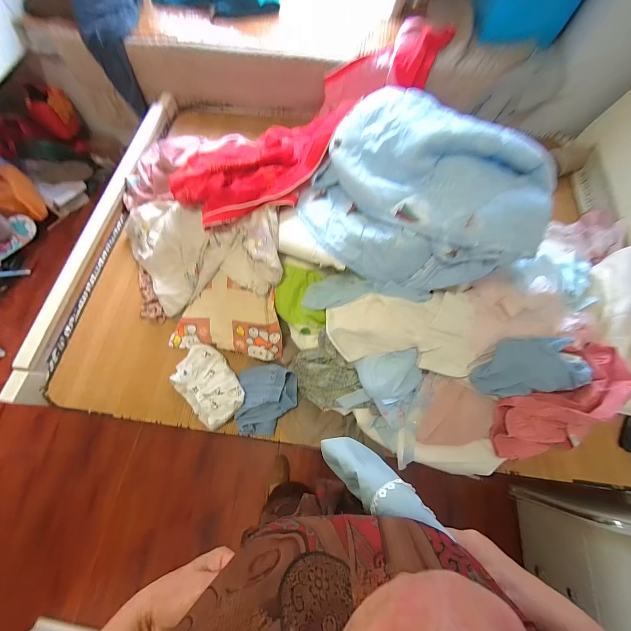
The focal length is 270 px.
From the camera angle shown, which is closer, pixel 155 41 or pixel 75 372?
pixel 75 372

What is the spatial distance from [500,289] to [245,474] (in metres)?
1.14

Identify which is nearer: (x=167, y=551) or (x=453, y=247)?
(x=453, y=247)

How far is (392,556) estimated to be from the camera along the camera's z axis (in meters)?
0.27

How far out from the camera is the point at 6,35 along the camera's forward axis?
1192 millimetres

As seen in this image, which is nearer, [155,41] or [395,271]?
[395,271]

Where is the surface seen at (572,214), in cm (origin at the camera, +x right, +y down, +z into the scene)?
(119.8, -47.0, 126.4)

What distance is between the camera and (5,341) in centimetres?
136.0

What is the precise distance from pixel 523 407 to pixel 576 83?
1404mm

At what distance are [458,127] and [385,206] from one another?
21.3 cm

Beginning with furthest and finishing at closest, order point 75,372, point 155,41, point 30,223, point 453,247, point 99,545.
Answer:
point 30,223 → point 155,41 → point 99,545 → point 75,372 → point 453,247

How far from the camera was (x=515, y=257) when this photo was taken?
0.63 m

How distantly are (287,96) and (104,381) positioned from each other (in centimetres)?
145.4

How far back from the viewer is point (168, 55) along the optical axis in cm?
123.3

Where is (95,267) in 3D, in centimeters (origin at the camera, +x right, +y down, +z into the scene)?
(-84.7, -18.5, 104.7)

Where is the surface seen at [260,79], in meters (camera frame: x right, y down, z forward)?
(-0.260, -1.119, 1.288)

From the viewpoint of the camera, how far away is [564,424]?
2.557 ft

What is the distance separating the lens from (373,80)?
1180 millimetres

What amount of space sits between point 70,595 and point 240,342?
1255 millimetres

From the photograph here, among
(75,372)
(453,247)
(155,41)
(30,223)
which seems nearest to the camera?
(453,247)

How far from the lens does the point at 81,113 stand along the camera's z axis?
1542mm

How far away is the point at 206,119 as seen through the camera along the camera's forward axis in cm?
142.3

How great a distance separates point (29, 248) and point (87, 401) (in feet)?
3.96
